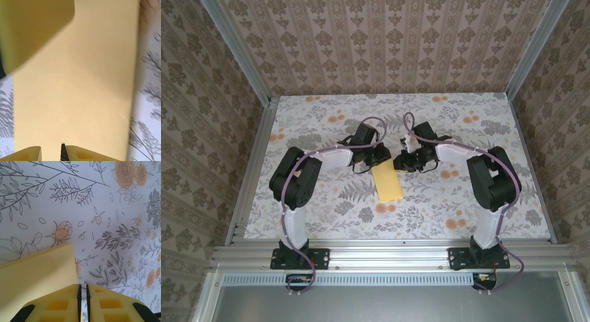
<question>What's the depth of the point at (131, 75) in this frame?</question>
<answer>Approximately 0.119 m.</answer>
<question>If I drew a straight line from the point at (129, 88) to the paper @ (82, 78), how long would it be?</question>
<answer>Approximately 0.031 m.</answer>
<question>Is it the case that the point at (16, 48) lies farther from the camera than the paper @ (82, 78)?</question>
<answer>No.</answer>
<question>Estimate the distance between the camera and the point at (27, 131).</question>
<answer>Approximately 0.187 m.</answer>
<question>Can you measure the point at (82, 13) to the point at (98, 125)?</question>
<answer>Approximately 0.070 m.</answer>
<question>depth of the point at (98, 125)</question>
<answer>Approximately 0.140 m.</answer>
<question>What's the camera's distance to the point at (82, 13)?</question>
<answer>Approximately 0.127 m.</answer>
<question>Tell me how far into the scene the point at (129, 55) sits, measured from the camera.</question>
<answer>Approximately 0.117 m.</answer>
